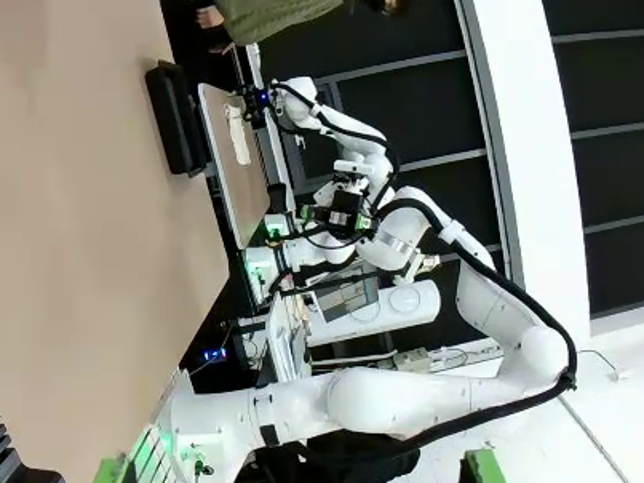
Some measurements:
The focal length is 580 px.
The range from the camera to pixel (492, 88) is 451.4 cm.
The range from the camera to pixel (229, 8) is 213.9 cm.
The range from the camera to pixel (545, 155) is 463.0 cm.
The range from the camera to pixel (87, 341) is 46.5 cm.
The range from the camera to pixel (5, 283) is 35.8 cm.
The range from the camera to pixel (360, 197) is 108.3 cm.
